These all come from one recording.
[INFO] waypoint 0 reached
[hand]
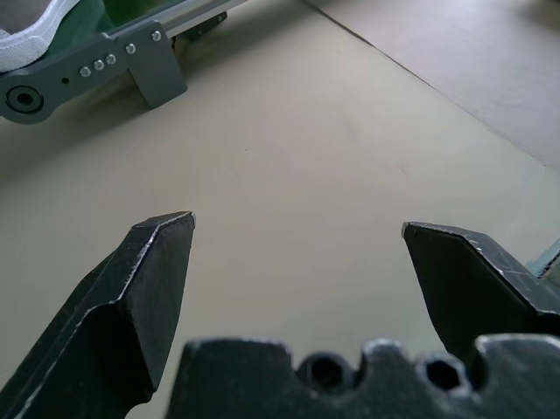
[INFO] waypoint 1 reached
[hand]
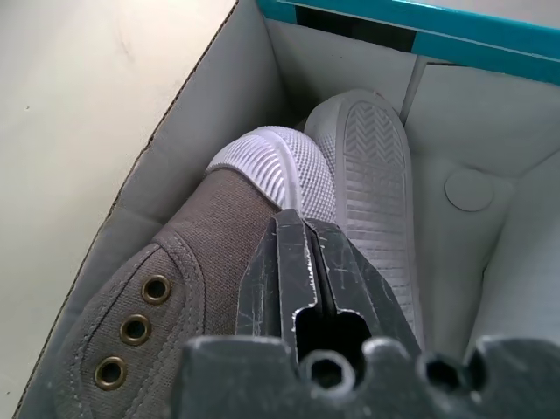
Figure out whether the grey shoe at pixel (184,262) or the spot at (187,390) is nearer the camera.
spot at (187,390)
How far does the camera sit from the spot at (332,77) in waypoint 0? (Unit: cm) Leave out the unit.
30.7
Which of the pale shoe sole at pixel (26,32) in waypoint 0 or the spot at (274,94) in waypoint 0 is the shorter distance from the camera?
pale shoe sole at pixel (26,32) in waypoint 0
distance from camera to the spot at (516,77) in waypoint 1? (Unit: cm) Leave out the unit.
10.8
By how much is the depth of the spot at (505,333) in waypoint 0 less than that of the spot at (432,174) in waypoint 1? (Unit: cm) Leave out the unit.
10.5
